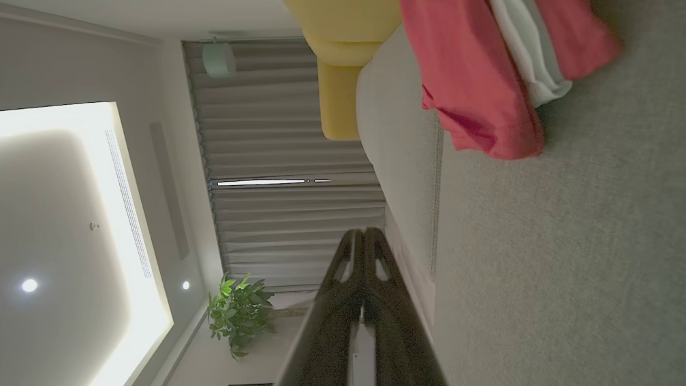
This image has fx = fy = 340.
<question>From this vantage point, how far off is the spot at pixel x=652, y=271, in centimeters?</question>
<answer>11.5</answer>
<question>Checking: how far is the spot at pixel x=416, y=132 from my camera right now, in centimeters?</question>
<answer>60.6</answer>
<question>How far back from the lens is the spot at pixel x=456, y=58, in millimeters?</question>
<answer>204</answer>
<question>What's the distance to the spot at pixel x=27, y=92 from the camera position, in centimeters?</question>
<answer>202.2</answer>
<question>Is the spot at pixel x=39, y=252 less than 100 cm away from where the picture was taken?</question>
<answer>no</answer>
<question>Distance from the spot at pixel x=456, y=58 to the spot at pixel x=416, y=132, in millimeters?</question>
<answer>408</answer>
